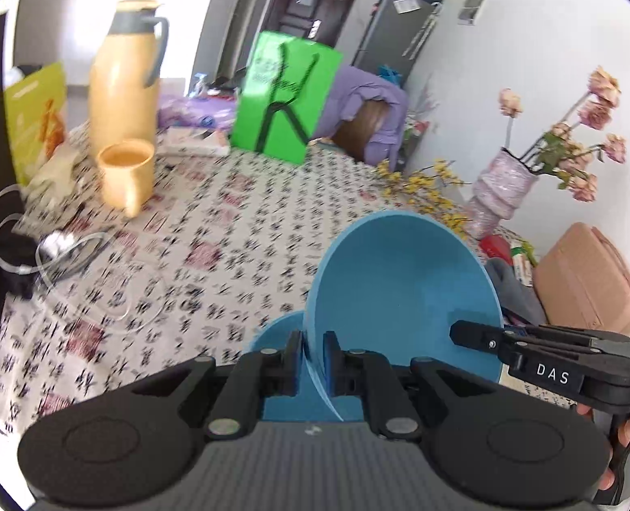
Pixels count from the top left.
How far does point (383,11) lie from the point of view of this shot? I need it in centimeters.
214.3 cm
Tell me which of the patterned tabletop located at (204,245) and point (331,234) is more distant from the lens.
point (331,234)
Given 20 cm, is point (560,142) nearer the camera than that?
nope
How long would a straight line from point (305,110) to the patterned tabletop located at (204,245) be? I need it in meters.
0.355 m
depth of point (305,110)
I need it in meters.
0.570 m
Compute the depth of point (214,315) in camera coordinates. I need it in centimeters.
33.3 cm
